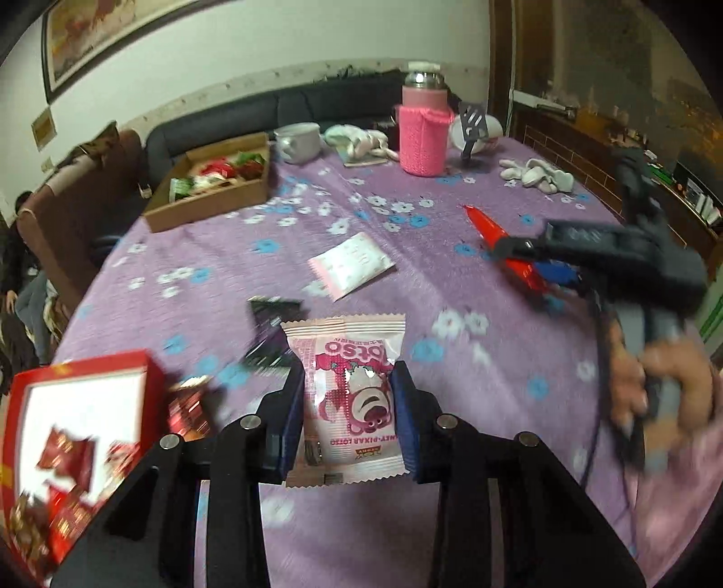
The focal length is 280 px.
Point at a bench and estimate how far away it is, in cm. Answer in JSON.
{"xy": [475, 407], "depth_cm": 16.2}
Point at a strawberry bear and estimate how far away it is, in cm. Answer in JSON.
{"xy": [352, 398], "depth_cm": 9.9}
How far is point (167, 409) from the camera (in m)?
0.161
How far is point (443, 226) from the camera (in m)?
0.302
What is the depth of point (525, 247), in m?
0.173
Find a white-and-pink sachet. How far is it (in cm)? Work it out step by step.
Location: (350, 264)
Edges: (321, 281), (379, 247)
Size in the image = √((379 - 321)² + (281 - 247)²) = 67 px
Real size ≈ 6.2 cm
Depth = focal length × real size / size in the image = 280 × 6.2 / 67 = 25.9 cm
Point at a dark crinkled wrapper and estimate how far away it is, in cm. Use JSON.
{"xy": [271, 334], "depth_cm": 20.5}
